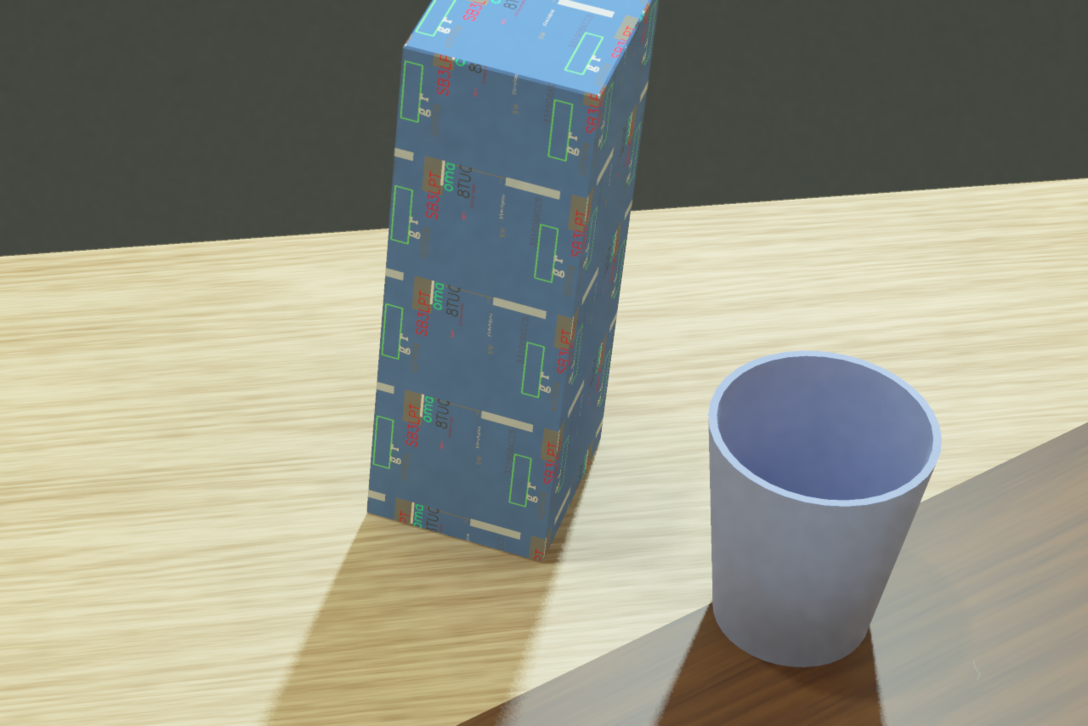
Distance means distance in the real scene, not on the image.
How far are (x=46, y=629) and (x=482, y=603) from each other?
15.9 centimetres

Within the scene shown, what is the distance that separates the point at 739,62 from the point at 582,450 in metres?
1.750

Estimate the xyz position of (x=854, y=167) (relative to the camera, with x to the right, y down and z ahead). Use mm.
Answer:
(257, -162, 2978)

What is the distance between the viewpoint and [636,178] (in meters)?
2.940

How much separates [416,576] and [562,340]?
0.117 meters

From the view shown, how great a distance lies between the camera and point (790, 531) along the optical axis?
1253mm

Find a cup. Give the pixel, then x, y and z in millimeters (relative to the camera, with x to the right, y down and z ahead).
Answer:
(800,547), at (89, 64, 1257)

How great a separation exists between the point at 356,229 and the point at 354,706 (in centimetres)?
160.0

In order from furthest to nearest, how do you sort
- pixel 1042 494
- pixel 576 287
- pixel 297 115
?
pixel 297 115 > pixel 1042 494 > pixel 576 287

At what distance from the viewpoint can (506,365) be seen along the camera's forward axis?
128.4 cm

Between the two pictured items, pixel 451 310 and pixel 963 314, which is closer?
pixel 451 310

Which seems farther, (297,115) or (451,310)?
(297,115)

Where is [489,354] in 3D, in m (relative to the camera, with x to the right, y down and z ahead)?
(-0.020, -0.003, 1.284)

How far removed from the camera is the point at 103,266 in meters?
1.447

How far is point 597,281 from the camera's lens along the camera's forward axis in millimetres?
1291

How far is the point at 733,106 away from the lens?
302.8cm

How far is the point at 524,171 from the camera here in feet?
4.031

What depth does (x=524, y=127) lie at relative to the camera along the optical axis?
1.217 meters
